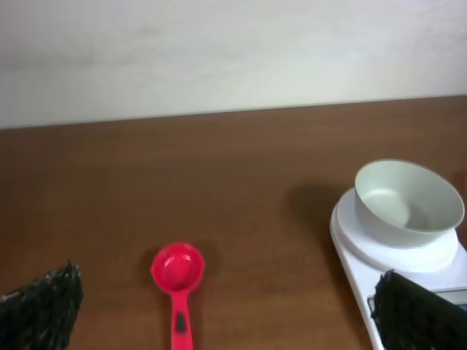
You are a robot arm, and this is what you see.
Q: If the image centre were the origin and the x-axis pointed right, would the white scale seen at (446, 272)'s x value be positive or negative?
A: positive
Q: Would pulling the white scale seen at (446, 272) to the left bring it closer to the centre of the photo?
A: yes
